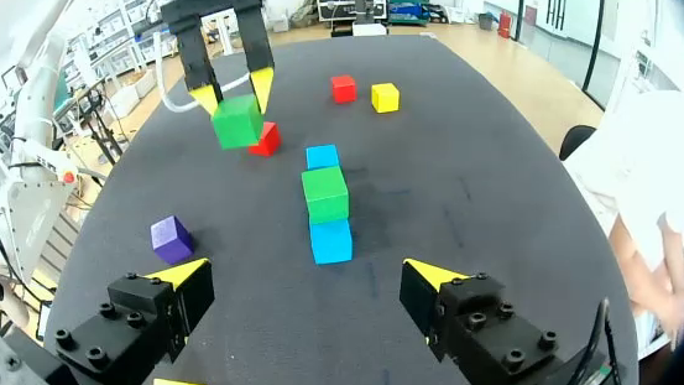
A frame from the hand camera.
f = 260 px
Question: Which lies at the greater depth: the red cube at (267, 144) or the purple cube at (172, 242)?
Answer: That would be the red cube.

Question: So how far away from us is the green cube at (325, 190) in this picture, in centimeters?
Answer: It's roughly 19 cm from the lens.

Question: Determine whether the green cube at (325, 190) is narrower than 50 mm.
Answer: Yep.

